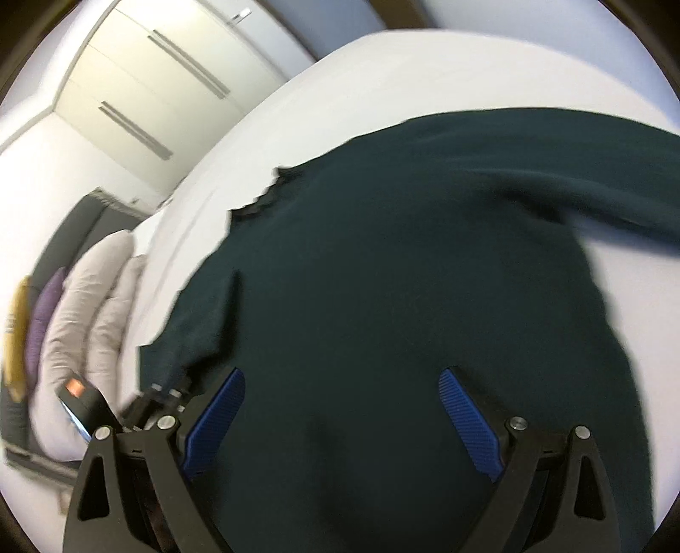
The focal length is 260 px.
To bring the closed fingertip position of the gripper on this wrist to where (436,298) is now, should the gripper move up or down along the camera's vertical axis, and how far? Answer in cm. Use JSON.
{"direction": "up", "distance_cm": 3.4}

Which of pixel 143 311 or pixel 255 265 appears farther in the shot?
pixel 143 311

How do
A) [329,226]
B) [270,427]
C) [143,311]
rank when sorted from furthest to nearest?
[143,311] → [329,226] → [270,427]

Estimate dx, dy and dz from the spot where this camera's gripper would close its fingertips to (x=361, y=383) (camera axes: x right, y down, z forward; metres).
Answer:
(0.011, 0.013, 0.011)

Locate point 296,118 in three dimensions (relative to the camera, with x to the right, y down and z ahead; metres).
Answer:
(-0.094, -0.390, 0.480)

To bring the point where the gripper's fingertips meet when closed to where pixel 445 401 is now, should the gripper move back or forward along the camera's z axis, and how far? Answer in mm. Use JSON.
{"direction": "back", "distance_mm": 30}

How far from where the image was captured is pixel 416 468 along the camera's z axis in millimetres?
102

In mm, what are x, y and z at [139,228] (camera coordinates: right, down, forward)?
(-1188, -393, 1189)

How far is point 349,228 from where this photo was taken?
0.642ft

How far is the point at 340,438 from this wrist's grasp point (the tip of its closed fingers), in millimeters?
44

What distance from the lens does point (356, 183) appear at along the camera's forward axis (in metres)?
0.217

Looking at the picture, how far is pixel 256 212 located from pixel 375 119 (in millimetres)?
200

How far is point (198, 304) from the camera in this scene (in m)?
0.312

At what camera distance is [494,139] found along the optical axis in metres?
0.149

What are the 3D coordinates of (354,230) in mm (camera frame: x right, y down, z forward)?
(11, -47, 191)

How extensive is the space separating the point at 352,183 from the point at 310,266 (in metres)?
0.086

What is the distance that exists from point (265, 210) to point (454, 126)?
24.2cm

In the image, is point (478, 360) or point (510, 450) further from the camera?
point (478, 360)

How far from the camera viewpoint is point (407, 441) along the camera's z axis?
0.112 m

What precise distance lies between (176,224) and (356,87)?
712 mm

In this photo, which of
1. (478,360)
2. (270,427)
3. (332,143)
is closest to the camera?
(478,360)

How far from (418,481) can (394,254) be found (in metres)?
0.131

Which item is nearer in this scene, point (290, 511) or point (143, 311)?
point (290, 511)

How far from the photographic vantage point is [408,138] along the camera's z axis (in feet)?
0.678

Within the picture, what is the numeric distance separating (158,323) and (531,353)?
1.881 feet

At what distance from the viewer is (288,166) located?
36.2 centimetres

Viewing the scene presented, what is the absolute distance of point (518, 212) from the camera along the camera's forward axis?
0.118 metres
